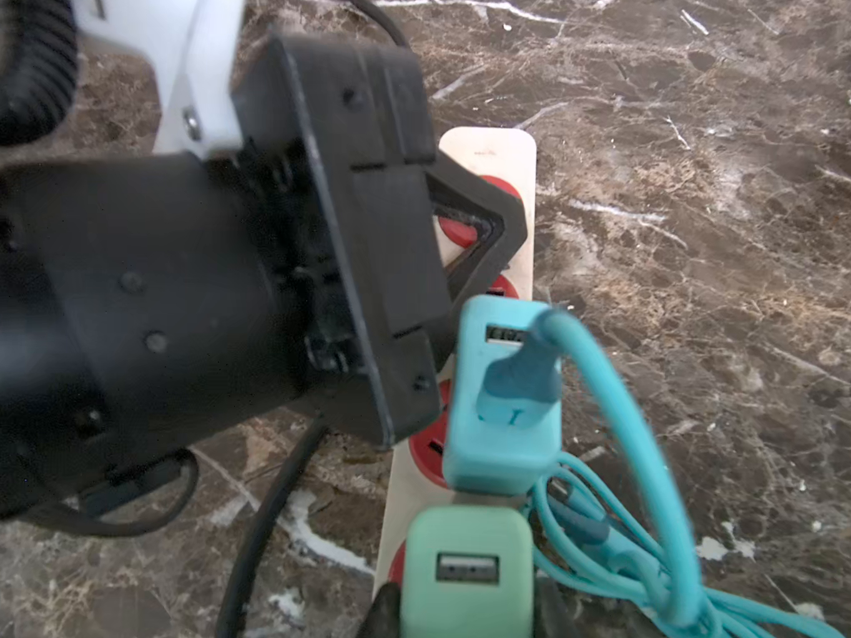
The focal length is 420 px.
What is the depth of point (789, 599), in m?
0.15
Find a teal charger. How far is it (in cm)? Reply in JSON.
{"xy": [502, 426], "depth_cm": 8.9}
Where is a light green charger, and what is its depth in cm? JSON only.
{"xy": [464, 603], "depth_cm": 7.8}
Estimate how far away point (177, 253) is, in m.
0.07
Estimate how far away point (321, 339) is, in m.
0.09
